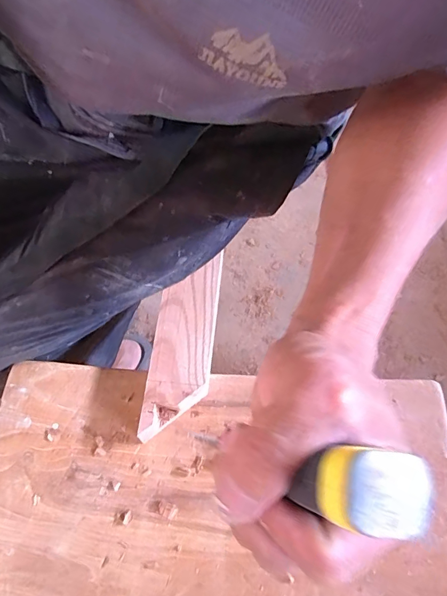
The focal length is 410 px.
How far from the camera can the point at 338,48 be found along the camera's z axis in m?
0.22

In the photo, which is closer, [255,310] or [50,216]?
[50,216]

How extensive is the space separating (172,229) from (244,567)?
0.31 meters

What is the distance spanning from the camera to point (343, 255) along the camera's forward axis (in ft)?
0.76

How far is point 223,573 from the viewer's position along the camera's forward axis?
339 millimetres

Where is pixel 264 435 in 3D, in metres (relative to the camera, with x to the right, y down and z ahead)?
(0.015, 0.050, 0.143)

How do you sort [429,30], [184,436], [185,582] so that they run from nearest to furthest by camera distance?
1. [429,30]
2. [185,582]
3. [184,436]

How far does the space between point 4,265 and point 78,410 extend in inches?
6.65

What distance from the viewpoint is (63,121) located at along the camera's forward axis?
41.7cm

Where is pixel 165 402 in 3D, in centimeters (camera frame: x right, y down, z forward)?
(-5.6, 10.2, 38.1)

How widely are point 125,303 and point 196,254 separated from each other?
9.0 centimetres

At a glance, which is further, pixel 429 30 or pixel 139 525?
pixel 139 525

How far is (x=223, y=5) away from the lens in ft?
0.70

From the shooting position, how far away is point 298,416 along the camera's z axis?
142mm

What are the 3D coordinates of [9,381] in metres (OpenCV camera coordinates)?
(-0.228, 0.091, 0.415)

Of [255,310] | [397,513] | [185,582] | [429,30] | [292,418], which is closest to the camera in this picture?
[397,513]

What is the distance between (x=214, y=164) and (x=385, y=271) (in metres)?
0.18

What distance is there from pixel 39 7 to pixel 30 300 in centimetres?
24.0

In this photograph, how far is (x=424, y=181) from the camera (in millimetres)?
246

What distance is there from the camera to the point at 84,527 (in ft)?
1.16

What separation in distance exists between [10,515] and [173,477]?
0.513ft

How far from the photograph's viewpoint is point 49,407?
16.03 inches

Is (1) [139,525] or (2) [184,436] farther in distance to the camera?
(2) [184,436]
